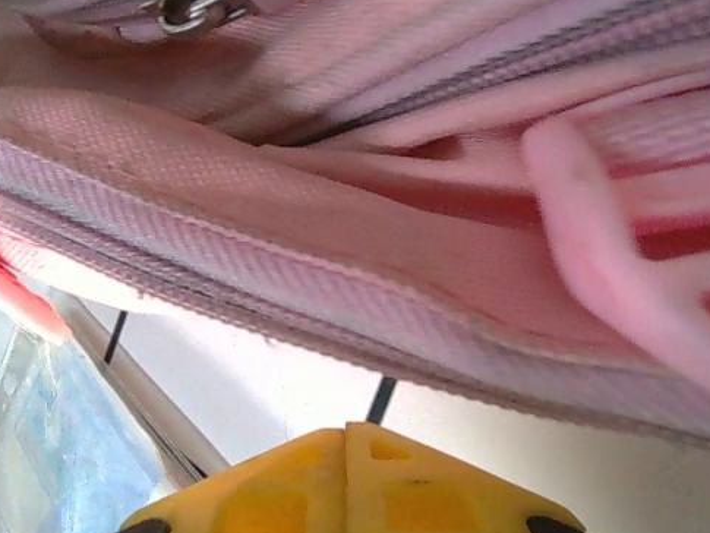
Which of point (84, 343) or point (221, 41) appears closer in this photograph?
point (221, 41)

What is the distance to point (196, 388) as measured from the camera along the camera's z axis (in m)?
0.17

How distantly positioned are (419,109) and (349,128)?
0.041ft

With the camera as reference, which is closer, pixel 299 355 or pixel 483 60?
pixel 483 60

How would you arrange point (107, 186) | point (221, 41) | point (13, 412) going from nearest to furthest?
point (107, 186)
point (221, 41)
point (13, 412)

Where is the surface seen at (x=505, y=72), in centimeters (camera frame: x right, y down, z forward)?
(2.0, -2.6, 7.8)

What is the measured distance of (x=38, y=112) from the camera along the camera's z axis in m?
0.07

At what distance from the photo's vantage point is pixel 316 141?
0.10m

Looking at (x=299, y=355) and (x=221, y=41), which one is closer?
(x=221, y=41)

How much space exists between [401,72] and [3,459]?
21.7cm

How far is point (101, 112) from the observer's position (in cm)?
7.6

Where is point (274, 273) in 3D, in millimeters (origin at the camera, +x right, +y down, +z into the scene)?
(-9, 1, 67)

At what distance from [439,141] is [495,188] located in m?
0.01

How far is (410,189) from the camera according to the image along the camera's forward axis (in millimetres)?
88

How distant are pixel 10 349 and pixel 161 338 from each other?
90 millimetres

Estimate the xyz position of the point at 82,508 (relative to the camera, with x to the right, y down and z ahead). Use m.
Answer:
(-0.085, 0.076, 0.178)

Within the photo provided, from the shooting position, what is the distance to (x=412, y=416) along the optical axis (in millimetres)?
130

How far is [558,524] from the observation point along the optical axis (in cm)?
6.3

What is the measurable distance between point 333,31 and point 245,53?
18 mm

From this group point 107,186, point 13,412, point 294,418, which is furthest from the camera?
point 13,412

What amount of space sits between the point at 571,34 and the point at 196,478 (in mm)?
140

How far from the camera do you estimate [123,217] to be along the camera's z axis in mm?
69

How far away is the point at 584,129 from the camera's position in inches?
2.94
